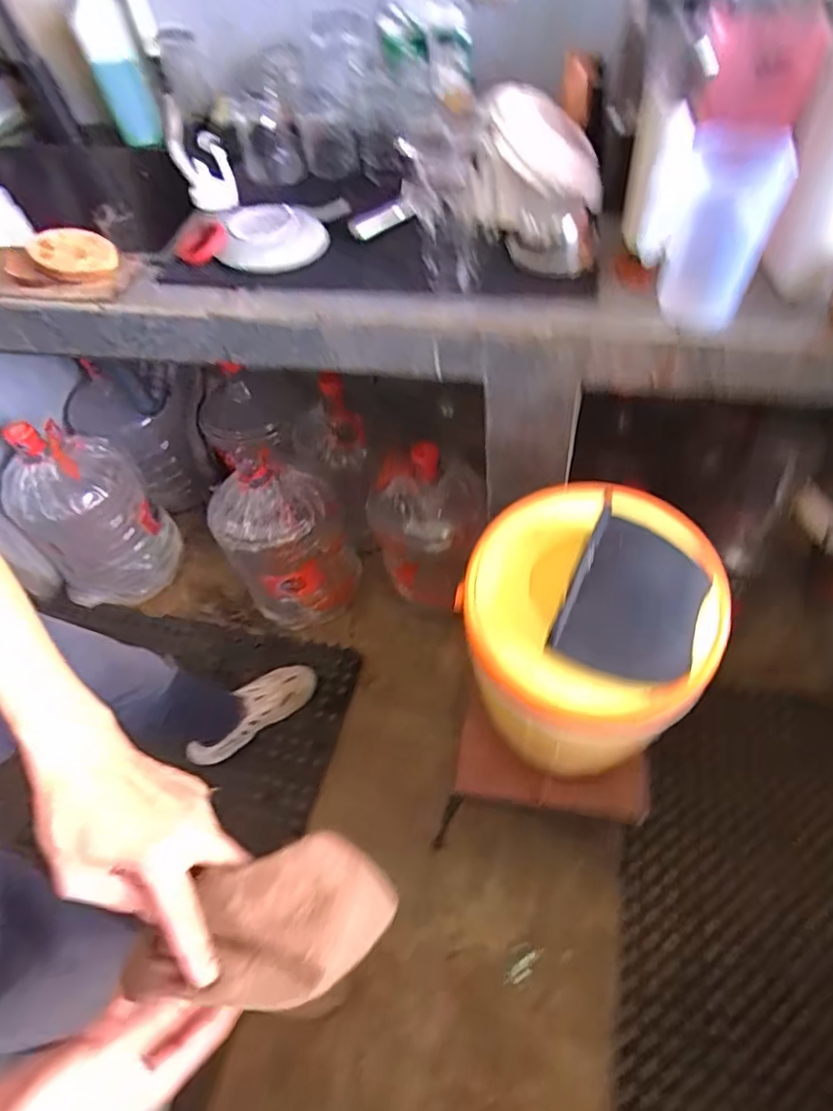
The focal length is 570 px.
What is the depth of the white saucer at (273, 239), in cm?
83.8
